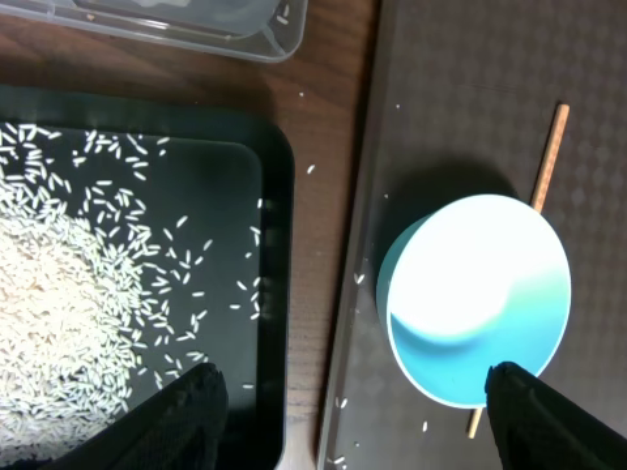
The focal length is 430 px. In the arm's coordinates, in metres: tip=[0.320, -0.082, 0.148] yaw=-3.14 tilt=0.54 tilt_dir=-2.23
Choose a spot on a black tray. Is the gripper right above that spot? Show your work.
Black tray: pixel (226, 165)
Spot straight below the gripper: (258, 284)
Error right in the picture: about -0.017 m
Error up in the picture: about 0.066 m
Picture right, in the arm's axes = (cos(yaw), sin(yaw)) = (cos(-3.14), sin(-3.14)) = (-1.000, -0.002)
Picture up, in the arm's axes = (-sin(yaw), cos(yaw)) = (0.002, -1.000)
Move = error right * picture right + error up * picture up = -0.017 * (-1.000, -0.002) + 0.066 * (0.002, -1.000) = (0.017, -0.066) m
Target = tip + move = (0.320, -0.082) + (0.017, -0.066) = (0.337, -0.148) m
Distance to move = sqrt(0.017^2 + (-0.066)^2) = 0.068 m
Lined up (within 0.02 m)? 0.068 >= 0.02, so no
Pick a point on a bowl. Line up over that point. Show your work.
Bowl: pixel (473, 282)
Spot straight below the gripper: (258, 284)
Error right in the picture: about 0.138 m
Error up in the picture: about -0.004 m
Picture right, in the arm's axes = (cos(yaw), sin(yaw)) = (cos(-3.14), sin(-3.14)) = (-1.000, -0.002)
Picture up, in the arm's axes = (-sin(yaw), cos(yaw)) = (0.002, -1.000)
Move = error right * picture right + error up * picture up = 0.138 * (-1.000, -0.002) + (-0.004) * (0.002, -1.000) = (-0.138, 0.004) m
Target = tip + move = (0.320, -0.082) + (-0.138, 0.004) = (0.182, -0.078) m
Distance to move = sqrt((-0.138)^2 + 0.004^2) = 0.138 m
Lined up to begin with (within 0.02 m)? 0.138 >= 0.02, so no
